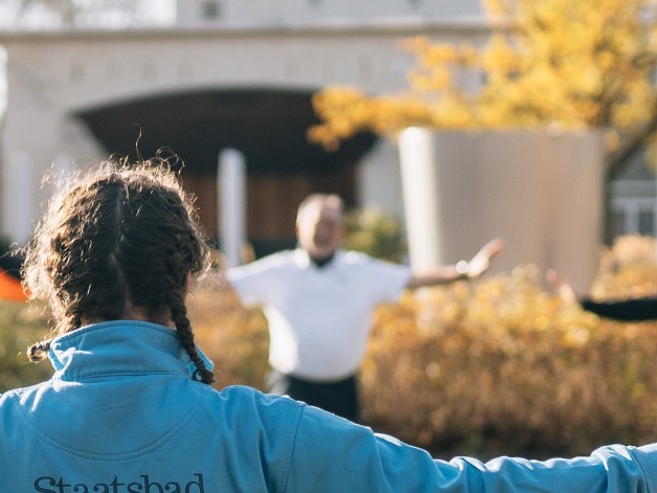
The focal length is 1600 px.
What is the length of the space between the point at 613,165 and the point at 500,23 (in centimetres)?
254

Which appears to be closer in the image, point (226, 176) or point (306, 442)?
point (306, 442)

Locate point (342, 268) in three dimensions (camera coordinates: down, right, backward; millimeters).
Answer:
(105, 56, -7872)

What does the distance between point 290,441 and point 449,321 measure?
30.7ft

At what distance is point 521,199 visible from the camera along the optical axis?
13.9 m

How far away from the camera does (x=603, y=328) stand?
1136cm

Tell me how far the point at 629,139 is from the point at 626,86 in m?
0.85

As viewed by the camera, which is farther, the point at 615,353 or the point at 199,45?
the point at 199,45

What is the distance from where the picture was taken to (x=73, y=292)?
2.33m

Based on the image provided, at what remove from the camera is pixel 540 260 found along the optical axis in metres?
14.0

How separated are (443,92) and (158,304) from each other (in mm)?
19651

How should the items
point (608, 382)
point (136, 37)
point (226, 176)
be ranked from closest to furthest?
point (608, 382) → point (226, 176) → point (136, 37)

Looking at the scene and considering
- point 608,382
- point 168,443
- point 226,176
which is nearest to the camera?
point 168,443

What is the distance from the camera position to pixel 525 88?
19.6 metres

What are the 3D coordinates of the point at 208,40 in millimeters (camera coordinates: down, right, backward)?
(-4503, -2631, -34772)

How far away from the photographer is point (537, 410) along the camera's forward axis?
11.2 metres

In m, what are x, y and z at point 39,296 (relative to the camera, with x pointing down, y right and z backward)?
(0.08, -0.48, -2.64)

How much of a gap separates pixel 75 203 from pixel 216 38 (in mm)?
32720

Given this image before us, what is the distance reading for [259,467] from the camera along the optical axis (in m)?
2.29

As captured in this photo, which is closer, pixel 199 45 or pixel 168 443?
pixel 168 443

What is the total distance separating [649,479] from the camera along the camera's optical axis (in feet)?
8.02

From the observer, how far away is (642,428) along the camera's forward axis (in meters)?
11.2

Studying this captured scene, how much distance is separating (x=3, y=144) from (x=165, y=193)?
3328cm
